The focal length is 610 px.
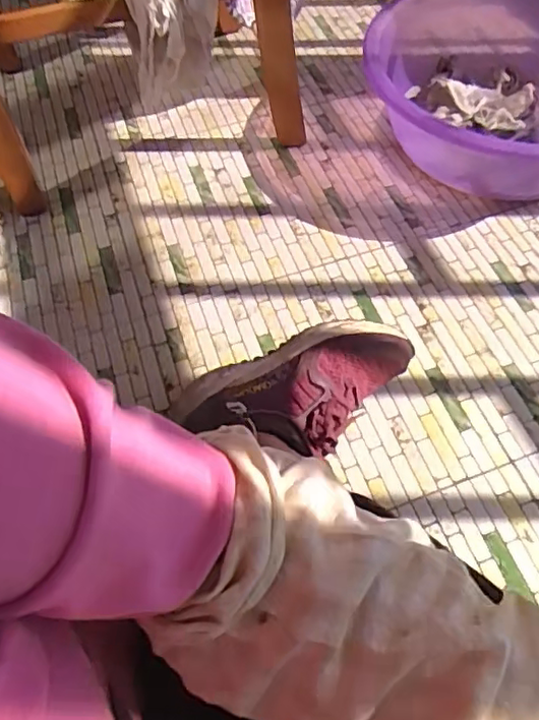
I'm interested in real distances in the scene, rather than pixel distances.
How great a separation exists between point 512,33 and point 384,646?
105.5 cm

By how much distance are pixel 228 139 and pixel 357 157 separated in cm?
19.4

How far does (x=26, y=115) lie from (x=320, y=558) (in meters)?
0.903

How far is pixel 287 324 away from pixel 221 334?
7.7 centimetres

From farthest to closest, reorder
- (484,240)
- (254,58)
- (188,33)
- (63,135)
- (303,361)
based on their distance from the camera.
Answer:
(254,58) > (63,135) > (484,240) > (188,33) > (303,361)

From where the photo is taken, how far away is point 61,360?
0.215 metres

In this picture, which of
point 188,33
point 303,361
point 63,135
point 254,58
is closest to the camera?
point 303,361

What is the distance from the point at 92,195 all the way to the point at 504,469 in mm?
626

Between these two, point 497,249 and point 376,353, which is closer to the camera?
point 376,353

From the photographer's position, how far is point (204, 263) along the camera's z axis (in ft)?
2.512

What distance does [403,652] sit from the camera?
252 mm

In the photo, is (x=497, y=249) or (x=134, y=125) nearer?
(x=497, y=249)

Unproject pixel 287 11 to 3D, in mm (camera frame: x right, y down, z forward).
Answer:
(25, -487, 827)

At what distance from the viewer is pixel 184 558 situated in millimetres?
231

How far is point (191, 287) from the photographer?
745 mm

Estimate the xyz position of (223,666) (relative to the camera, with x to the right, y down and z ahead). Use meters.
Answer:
(-0.020, 0.134, 0.281)

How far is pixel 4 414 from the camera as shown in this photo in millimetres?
184

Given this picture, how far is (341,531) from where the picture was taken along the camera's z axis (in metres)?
0.274

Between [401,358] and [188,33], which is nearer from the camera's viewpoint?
[401,358]

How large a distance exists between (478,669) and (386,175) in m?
0.700

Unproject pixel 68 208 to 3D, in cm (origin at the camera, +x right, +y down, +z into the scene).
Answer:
(-26.7, -20.3, 82.4)

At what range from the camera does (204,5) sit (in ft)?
2.129

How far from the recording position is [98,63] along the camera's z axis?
3.381ft
